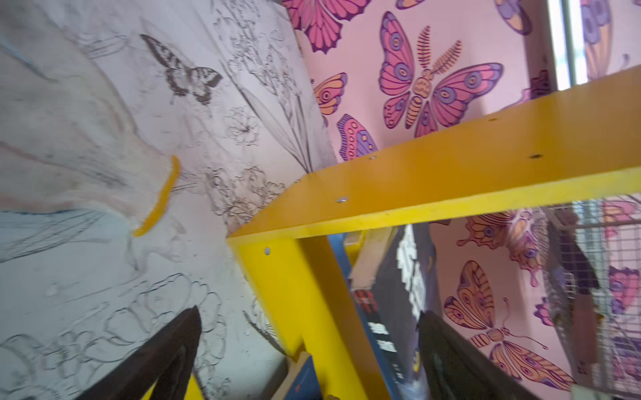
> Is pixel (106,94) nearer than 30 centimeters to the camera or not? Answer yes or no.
yes
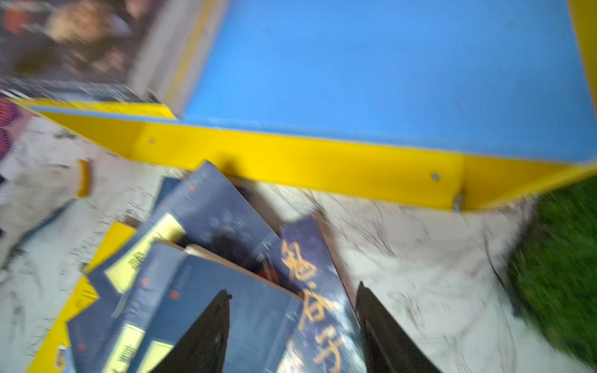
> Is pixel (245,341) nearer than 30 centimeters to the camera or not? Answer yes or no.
yes
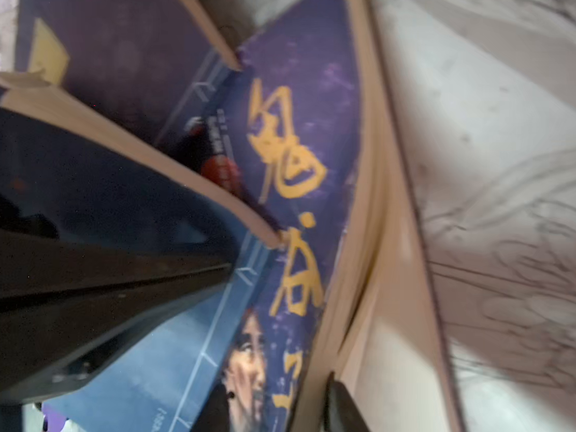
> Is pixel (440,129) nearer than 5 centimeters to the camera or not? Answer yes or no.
no
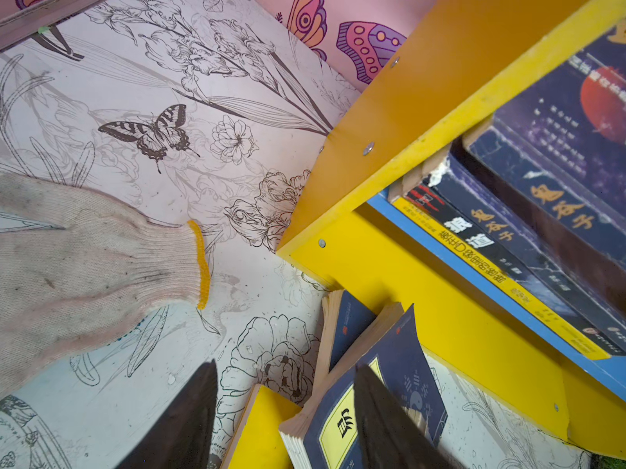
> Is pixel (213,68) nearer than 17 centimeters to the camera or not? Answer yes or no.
no
